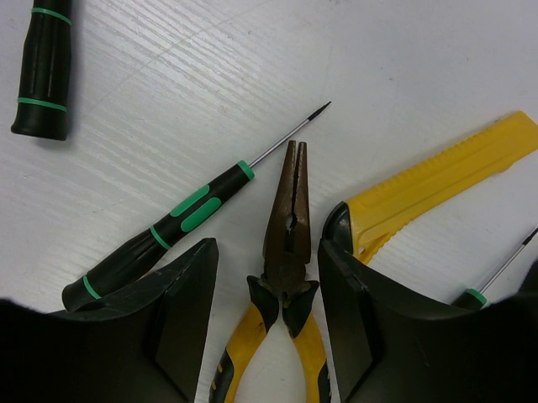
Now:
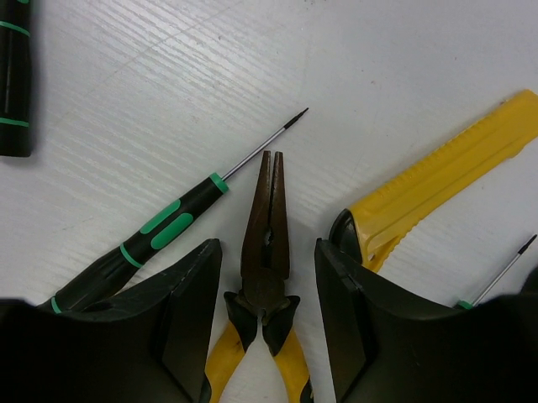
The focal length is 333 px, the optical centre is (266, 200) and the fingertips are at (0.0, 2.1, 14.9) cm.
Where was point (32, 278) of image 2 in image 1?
[63, 259]
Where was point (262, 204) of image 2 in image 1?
[287, 191]
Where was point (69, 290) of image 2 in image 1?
[100, 270]
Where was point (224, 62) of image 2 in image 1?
[252, 56]
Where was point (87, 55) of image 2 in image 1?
[123, 45]
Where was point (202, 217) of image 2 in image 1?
[229, 201]
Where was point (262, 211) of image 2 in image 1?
[286, 198]
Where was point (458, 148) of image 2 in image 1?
[453, 157]
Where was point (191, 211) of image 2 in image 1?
[219, 195]
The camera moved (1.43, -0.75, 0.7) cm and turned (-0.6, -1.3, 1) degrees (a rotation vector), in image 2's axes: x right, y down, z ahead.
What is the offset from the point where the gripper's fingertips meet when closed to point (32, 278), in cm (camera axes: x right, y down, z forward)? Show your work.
In image 1: (63, 259)
Lens distortion: small
Without the rotation = (63, 259) rotated by (0.6, 1.3, -1) degrees = (75, 258)
Shift in x = 75 - 32 = 43 px
Pixels from centre = 75 - 266 = -191 px
Depth = (focal length × move right - pixels from centre × move ahead) / shift = (333 × 1.43 - (-191) × 0.7) / 43 = (476.19 - (-133.7)) / 43 = 609.89 / 43 = 14.2 cm
Right of the camera = (x - centre x) × depth / focal length = (32 - 266) × 14.2 / 333 = -10.0 cm
Down from the camera = (y - centre y) × depth / focal length = (278 - 200) × 14.2 / 333 = 3.3 cm
From the fingertips = (right, down, depth) - fingertips = (-10.0, 3.3, 14.2) - (0.0, 2.1, 14.9) = (-10.0, 1.2, -0.7) cm
Would closing now pinch that exact spot? no
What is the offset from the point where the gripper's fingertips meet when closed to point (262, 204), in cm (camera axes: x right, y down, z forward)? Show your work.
In image 1: (287, 191)
Lens distortion: small
Without the rotation = (287, 191) rotated by (0.6, 1.3, -1) degrees = (294, 187)
Shift in x = 294 - 262 = 32 px
Pixels from centre = 294 - 266 = 28 px
Depth = (focal length × move right - pixels from centre × move ahead) / shift = (333 × 1.43 - 28 × 0.7) / 32 = (476.19 - 19.6) / 32 = 456.59 / 32 = 14.3 cm
Right of the camera = (x - centre x) × depth / focal length = (262 - 266) × 14.3 / 333 = -0.2 cm
Down from the camera = (y - centre y) × depth / focal length = (204 - 200) × 14.3 / 333 = 0.2 cm
From the fingertips = (right, down, depth) - fingertips = (-0.2, 0.2, 14.3) - (0.0, 2.1, 14.9) = (-0.2, -1.9, -0.6) cm
Would closing now pinch that exact spot? maybe
